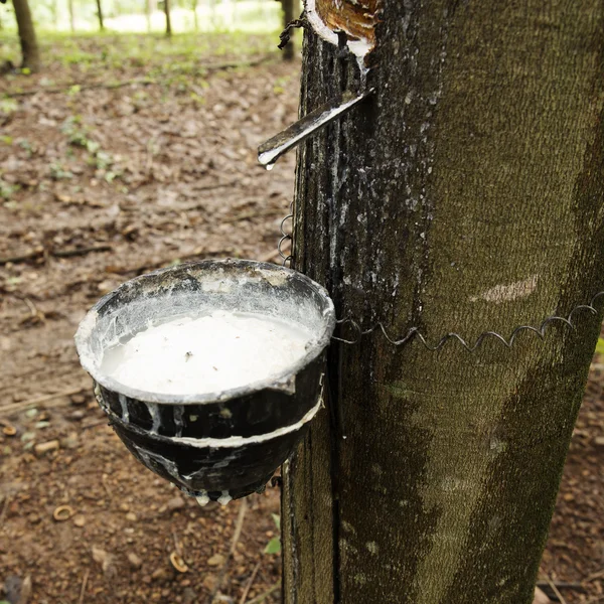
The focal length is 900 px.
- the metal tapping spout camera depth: 20.5 inches.
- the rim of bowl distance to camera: 19.0 inches.
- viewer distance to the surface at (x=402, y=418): 23.1 inches.
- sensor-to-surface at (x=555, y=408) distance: 23.3 inches.
